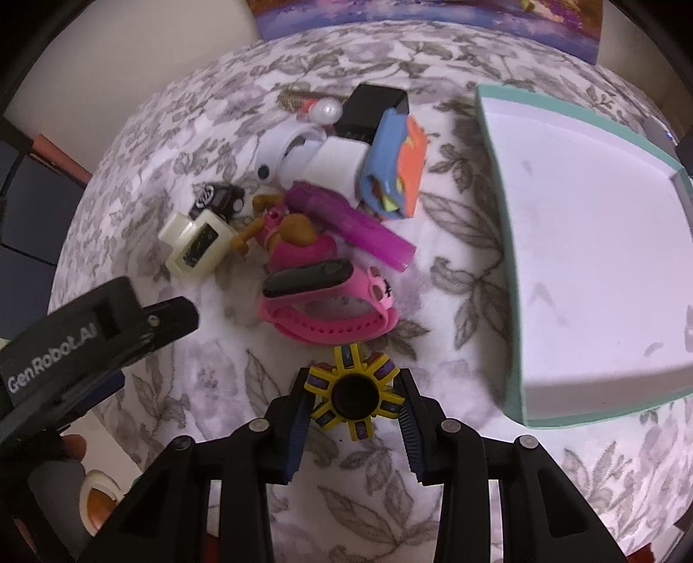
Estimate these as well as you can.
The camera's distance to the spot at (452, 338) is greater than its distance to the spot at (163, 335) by 5.2 centimetres.
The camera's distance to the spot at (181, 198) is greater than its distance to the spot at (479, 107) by 8.2 centimetres.
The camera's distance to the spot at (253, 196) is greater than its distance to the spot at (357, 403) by 9.8 centimetres.
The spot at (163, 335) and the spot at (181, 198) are 20.6 centimetres apart.
